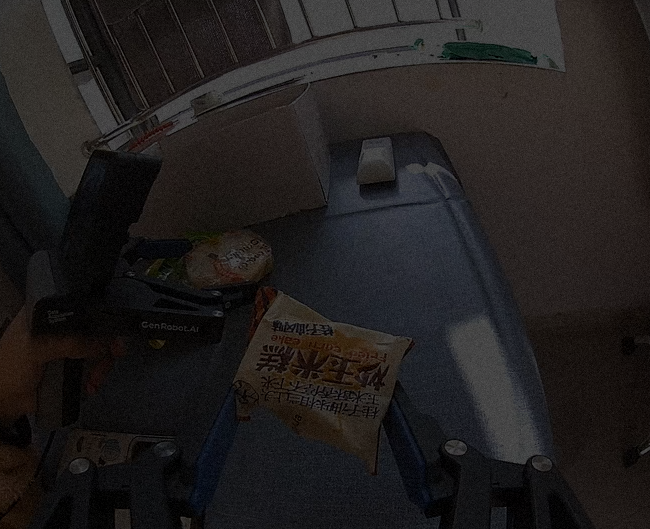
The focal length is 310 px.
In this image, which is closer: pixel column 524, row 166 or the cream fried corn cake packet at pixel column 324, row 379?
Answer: The cream fried corn cake packet at pixel column 324, row 379.
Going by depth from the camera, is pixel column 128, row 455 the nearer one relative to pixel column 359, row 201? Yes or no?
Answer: Yes.
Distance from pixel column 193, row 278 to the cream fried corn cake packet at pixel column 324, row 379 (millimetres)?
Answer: 183 mm.
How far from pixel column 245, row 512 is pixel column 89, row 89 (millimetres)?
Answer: 1261 mm.
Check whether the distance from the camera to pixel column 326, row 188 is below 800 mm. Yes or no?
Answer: Yes.
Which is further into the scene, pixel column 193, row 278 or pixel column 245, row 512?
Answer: Pixel column 193, row 278.
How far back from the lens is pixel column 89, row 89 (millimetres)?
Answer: 721 mm.
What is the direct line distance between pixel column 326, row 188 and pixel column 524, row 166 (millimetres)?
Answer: 418 mm.
